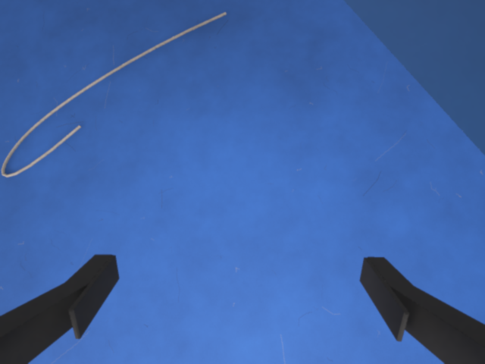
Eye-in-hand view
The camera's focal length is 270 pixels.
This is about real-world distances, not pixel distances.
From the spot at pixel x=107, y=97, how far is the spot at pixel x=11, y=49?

0.16 metres

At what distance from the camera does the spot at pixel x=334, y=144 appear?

0.29 metres

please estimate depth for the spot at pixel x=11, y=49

0.35 metres

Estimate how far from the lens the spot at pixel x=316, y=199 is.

0.28 metres

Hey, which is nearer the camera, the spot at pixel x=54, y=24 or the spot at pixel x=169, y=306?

the spot at pixel x=169, y=306

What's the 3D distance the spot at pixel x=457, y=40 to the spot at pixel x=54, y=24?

1.76 metres

